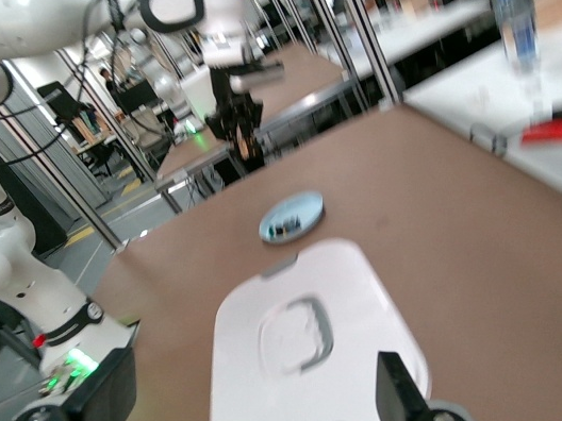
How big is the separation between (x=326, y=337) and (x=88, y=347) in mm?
661

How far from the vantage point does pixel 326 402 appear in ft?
1.346

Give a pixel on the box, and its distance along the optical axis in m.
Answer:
(307, 357), 0.470 m

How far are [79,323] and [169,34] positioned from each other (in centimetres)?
64.4

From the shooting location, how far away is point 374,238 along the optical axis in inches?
33.50

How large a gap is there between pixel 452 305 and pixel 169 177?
1.853m

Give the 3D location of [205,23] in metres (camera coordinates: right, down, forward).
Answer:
(-0.118, -0.294, 0.646)

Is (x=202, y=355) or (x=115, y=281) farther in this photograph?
(x=115, y=281)

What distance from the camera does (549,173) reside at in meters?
0.751

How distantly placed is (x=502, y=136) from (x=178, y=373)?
0.871m

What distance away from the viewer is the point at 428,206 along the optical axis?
85.1 cm

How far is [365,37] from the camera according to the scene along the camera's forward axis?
135.5 centimetres

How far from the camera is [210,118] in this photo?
0.758m

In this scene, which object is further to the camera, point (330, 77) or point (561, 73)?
point (330, 77)

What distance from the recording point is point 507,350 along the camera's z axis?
1.701 ft

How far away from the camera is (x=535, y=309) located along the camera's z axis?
54.4 centimetres

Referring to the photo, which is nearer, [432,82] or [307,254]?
[307,254]

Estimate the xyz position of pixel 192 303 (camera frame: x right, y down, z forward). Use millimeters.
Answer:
(-214, 224, 994)
